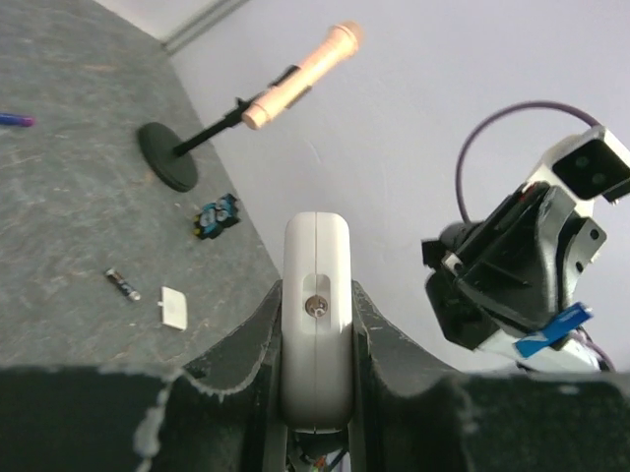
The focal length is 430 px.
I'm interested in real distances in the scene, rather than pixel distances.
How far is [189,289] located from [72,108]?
0.26m

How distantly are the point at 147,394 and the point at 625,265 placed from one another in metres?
0.92

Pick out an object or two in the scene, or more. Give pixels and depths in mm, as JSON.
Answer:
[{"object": "white remote", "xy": [316, 315], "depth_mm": 99}]

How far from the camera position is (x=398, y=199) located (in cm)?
83.5

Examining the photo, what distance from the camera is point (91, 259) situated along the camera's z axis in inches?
16.64

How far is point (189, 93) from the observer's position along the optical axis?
875 mm

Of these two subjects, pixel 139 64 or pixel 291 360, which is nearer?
pixel 291 360

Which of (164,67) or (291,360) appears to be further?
(164,67)

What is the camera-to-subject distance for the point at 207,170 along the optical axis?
0.77m

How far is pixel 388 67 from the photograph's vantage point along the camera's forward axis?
0.82 metres

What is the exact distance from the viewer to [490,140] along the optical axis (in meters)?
0.79

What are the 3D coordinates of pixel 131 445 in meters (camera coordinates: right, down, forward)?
(-0.014, 0.016, 0.032)

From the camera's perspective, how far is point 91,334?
14.90 inches

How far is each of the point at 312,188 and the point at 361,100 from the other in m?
0.20

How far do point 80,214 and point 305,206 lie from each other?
0.49 metres

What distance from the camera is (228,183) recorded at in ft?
2.72

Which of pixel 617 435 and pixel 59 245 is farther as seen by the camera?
pixel 59 245

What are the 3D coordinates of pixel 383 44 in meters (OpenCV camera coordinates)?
(0.133, -0.374, 0.822)
